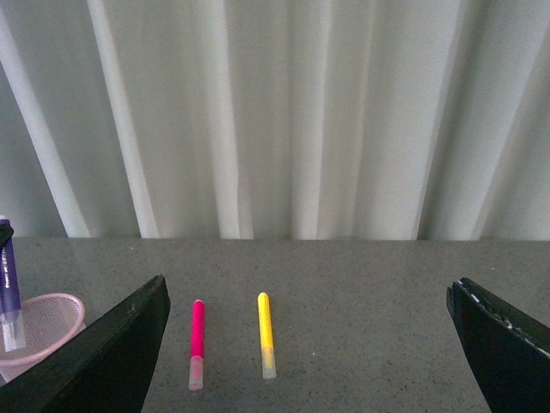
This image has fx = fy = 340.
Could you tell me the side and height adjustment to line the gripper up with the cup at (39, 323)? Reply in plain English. Needs 27.6 cm left and 23.2 cm down to point at the cup at (39, 323).
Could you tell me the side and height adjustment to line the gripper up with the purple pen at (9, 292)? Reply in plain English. Needs 28.4 cm left and 17.9 cm down to point at the purple pen at (9, 292).
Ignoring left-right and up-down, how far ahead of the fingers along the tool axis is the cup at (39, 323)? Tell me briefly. 19.1 cm ahead.
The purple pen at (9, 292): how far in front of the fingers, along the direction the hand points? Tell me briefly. Looks like 18.4 cm.
